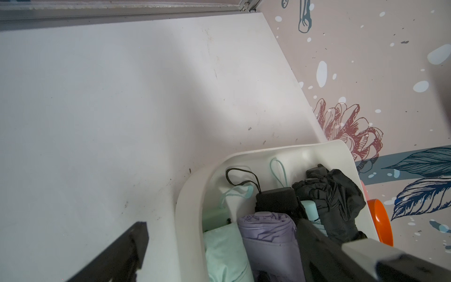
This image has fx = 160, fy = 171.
What's the horizontal offset of the lilac umbrella @ (266, 234) from the tool tip in this view? No need to be exact. Write numbers in words.
Answer:
right by five centimetres
What's the approach distance from the fingertips to the lilac umbrella @ (266, 234)? No need to be exact. Write numbers in words.
Answer:
five centimetres
Up-down offset from the TCP line to the lilac umbrella @ (266, 234), per the wrist camera? No need to be exact. Write numbers in words.
Answer:
down by nine centimetres
